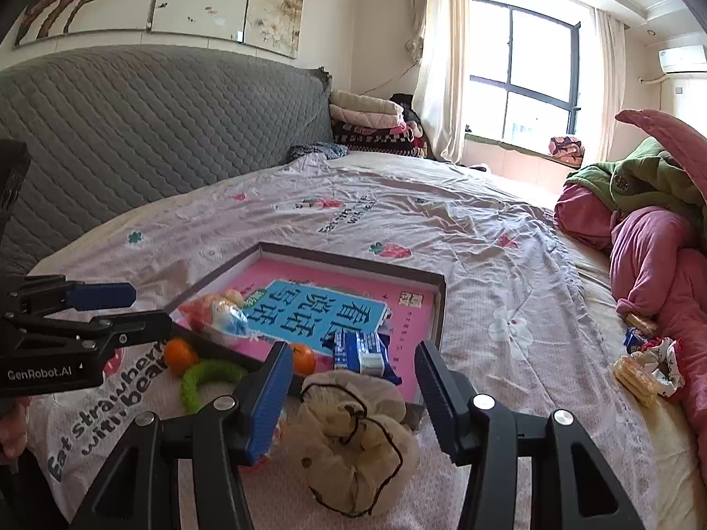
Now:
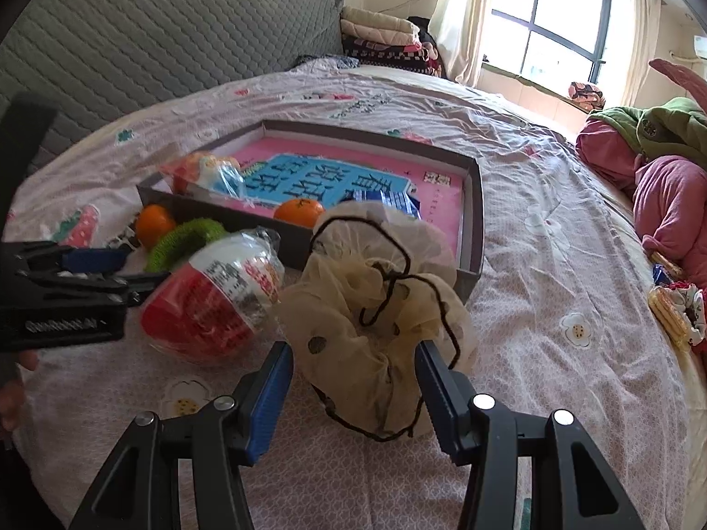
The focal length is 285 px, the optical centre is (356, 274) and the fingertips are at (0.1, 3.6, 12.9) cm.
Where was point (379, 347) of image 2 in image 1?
[350, 459]
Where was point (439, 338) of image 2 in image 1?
[389, 454]
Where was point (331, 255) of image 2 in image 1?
[314, 404]
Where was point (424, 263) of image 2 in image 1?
[380, 402]
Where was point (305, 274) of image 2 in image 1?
[299, 417]
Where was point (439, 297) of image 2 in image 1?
[385, 431]
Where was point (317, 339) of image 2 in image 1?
[306, 459]
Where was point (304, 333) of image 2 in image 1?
[298, 454]
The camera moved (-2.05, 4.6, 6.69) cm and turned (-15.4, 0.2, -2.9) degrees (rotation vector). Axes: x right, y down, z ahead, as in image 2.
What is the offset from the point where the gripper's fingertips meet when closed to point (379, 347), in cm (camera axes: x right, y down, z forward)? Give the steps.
Same point in image 1: (350, 459)
Lens distortion: large, but it mostly cancels out here
Without the rotation = (350, 459) rotated by (15.4, -0.2, 2.9) degrees = (343, 364)
Shift in x = 343 - 379 = -36 px
Pixels from centre = 343 - 356 = -13 px
Depth = (focal length · move right - pixels from centre · move ahead) / shift = (285 · (-2.05) - (-13) · 6.69) / (-36) = (-584.25 - (-86.97)) / (-36) = -497.28 / (-36) = 13.8 cm
Right of the camera = (x - centre x) · depth / focal length = (379 - 356) · 13.8 / 285 = 1.1 cm
Down from the camera = (y - centre y) · depth / focal length = (347 - 274) · 13.8 / 285 = 3.5 cm
From the fingertips = (right, down, depth) - fingertips = (1.1, 3.5, 13.8) - (0.1, 3.6, 12.9) = (1.0, -0.1, 0.9) cm
Between the fingers? maybe
